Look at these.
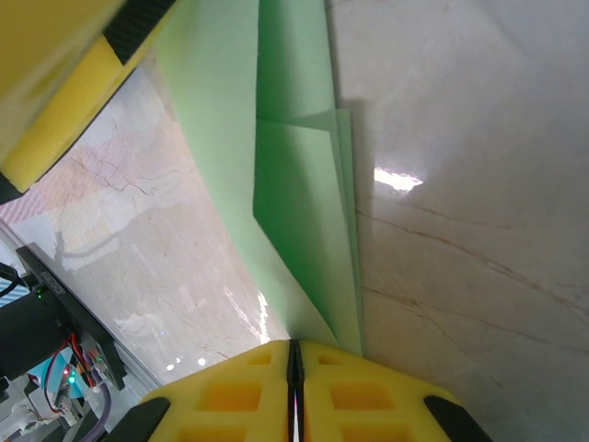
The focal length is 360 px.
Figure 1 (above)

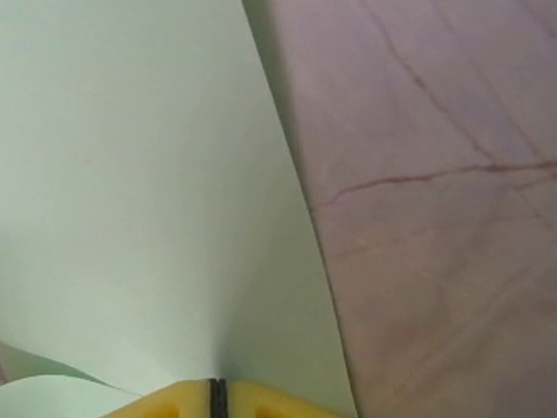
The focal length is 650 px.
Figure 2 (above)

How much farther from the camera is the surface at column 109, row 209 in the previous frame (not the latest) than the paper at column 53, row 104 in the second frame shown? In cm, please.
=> 6.2cm
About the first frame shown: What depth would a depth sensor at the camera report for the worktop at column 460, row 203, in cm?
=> 5.1cm
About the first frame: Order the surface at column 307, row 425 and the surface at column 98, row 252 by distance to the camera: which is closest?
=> the surface at column 307, row 425
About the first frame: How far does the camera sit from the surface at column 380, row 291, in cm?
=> 6.9cm
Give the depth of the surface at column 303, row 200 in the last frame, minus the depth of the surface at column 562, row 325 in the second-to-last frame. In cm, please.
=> 2.2cm
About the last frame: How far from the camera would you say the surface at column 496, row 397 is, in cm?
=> 6.6cm
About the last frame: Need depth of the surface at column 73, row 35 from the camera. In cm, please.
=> 8.2cm
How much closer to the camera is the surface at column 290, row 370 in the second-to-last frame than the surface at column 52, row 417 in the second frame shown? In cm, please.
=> 5.6cm
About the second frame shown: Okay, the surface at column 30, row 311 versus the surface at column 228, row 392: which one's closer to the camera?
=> the surface at column 228, row 392
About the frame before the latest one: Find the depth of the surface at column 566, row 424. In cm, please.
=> 5.5cm
